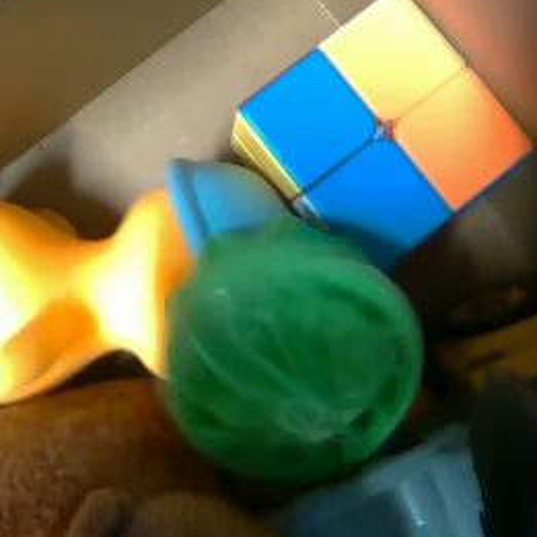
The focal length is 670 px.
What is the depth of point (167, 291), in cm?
14.3
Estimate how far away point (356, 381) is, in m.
0.120
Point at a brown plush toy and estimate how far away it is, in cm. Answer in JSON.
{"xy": [70, 470], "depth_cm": 12.9}
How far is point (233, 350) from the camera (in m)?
0.123
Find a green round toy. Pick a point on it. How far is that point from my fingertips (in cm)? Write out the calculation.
Where the fingertips would meet: pixel (190, 417), depth ≈ 9.5 cm
Green round toy: pixel (295, 336), depth ≈ 12.2 cm
Forward = object depth − fingertip depth = 12.2 − 9.5 = 2.7 cm
Right of the fingertips ≈ 1.9 cm
Down from the fingertips ≈ -0.5 cm
Straight-line distance = √(forward² + right² + down²) = √(2.7² + 1.9² + (-0.5)²) = 3.3 cm
